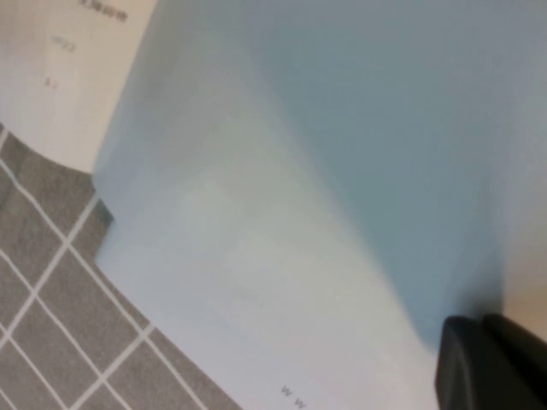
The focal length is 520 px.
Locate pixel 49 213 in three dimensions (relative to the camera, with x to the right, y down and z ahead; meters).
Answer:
(-0.084, -0.001, 0.197)

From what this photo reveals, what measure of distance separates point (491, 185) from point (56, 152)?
119 millimetres

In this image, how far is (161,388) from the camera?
0.20 meters

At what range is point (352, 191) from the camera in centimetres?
12.6

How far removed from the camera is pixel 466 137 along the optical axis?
0.11 metres

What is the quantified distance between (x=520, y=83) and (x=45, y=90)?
11.8 cm

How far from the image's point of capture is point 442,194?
0.12 metres

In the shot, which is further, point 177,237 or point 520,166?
point 177,237

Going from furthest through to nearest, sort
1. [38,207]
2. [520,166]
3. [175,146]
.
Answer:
[38,207]
[175,146]
[520,166]

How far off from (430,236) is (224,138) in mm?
57

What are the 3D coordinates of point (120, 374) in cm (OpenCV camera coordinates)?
(-6.0, 6.3, 20.9)

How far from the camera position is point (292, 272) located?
0.14 m

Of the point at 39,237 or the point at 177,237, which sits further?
the point at 39,237

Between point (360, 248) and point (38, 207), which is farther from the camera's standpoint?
point (38, 207)

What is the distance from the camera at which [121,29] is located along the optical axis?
133mm

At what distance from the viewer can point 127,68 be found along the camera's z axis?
0.14 metres

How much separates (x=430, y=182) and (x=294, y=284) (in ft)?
0.15

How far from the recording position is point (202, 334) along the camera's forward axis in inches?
6.35

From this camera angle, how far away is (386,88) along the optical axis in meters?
0.12

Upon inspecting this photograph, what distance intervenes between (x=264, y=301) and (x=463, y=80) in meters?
0.08

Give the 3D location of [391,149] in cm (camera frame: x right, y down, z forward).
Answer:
(2.8, -1.6, 12.0)

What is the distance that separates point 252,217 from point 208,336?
1.77 inches

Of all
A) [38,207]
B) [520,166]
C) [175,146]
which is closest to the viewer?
[520,166]
